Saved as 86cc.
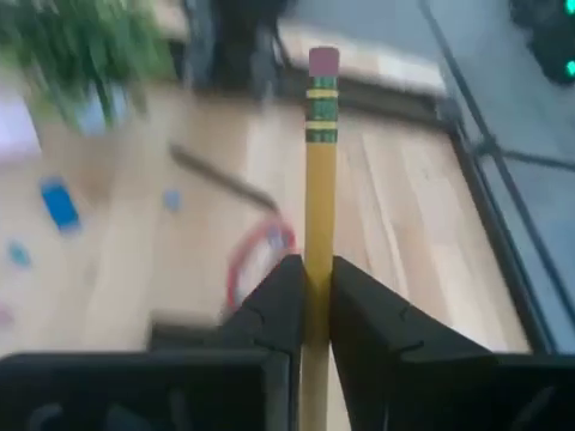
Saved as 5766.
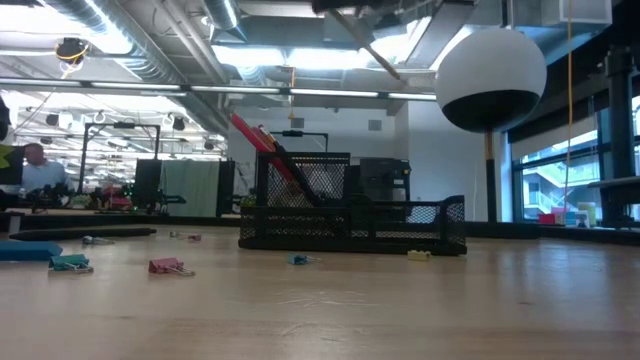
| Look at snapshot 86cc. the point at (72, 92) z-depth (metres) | 0.353 |
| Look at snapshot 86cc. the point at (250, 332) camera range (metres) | 0.064 |
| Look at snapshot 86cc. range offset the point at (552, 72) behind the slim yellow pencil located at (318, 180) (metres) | 2.815 |
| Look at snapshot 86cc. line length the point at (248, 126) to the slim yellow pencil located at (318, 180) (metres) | 0.434 |
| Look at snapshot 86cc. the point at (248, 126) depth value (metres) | 0.514 |
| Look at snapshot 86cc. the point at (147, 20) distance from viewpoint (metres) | 0.368 |
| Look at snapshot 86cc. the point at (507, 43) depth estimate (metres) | 3.001 |
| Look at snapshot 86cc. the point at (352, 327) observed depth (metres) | 0.080 |
